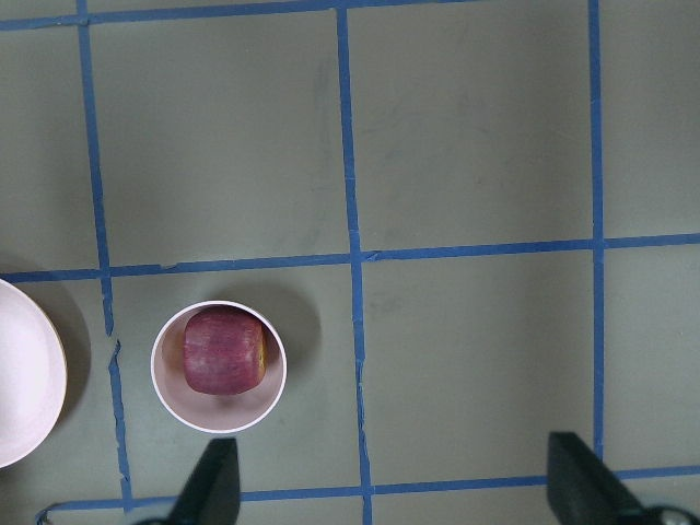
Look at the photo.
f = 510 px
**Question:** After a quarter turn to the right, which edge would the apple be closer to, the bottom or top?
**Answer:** Top.

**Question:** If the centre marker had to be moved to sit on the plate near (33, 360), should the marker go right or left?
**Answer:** Left.

